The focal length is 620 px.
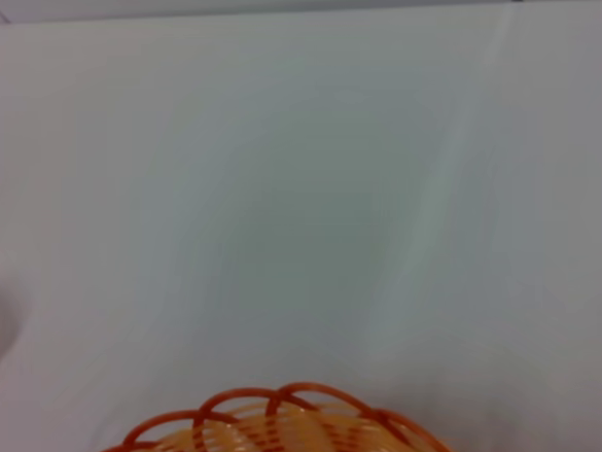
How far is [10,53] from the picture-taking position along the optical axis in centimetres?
50.3

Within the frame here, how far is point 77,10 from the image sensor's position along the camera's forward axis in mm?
478

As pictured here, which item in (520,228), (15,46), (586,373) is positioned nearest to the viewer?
(586,373)

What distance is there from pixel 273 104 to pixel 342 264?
4.81 inches

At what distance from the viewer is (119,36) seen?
1.513 feet

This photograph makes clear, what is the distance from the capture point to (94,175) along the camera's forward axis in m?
0.389

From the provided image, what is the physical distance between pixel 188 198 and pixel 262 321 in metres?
0.097

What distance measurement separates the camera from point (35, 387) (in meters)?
0.319

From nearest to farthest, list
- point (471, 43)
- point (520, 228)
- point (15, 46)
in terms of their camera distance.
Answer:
point (520, 228) < point (471, 43) < point (15, 46)

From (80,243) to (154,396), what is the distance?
4.52 inches

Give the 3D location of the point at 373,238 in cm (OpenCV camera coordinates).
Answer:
(3.4, 0.6, 29.5)

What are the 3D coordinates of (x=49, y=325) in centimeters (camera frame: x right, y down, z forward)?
(-13.4, 5.3, 33.7)

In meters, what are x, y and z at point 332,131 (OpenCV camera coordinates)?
(0.017, -0.052, 0.340)

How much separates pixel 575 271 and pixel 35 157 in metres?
0.339

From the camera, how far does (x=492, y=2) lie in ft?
1.141

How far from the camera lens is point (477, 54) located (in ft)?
1.091

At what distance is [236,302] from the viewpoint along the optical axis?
0.993ft

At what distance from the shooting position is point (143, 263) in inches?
13.28

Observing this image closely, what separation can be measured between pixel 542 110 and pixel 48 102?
1.088 feet

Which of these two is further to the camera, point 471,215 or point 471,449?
point 471,215

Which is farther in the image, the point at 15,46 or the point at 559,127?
the point at 15,46

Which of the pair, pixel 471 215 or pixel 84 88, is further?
pixel 84 88

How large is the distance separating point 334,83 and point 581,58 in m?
0.129
